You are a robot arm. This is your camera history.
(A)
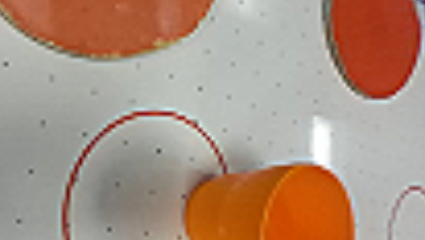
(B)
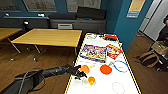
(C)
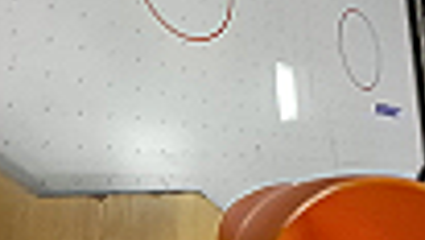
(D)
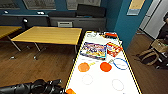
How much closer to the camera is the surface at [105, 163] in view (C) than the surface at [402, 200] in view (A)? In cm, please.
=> 14.6 centimetres
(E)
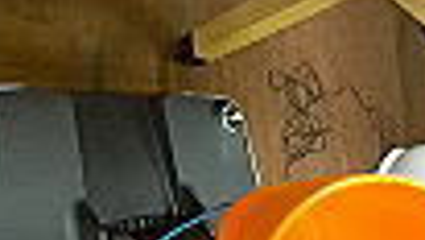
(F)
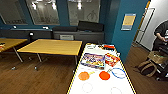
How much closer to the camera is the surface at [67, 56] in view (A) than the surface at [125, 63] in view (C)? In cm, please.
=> 9.9 centimetres
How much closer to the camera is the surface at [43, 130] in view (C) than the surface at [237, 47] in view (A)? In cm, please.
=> 3.8 centimetres
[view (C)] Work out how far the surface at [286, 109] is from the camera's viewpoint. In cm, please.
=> Approximately 45.0 centimetres
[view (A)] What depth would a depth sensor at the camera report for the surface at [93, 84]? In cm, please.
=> Approximately 21.3 centimetres
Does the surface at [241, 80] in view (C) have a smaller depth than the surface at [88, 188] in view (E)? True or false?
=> True
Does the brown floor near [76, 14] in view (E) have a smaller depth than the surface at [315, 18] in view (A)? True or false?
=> False
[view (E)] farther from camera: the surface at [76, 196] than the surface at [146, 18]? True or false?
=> False
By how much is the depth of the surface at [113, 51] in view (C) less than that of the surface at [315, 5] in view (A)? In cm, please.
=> 5.6 centimetres
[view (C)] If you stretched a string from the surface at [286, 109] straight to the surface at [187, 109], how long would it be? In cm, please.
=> Approximately 15.1 centimetres
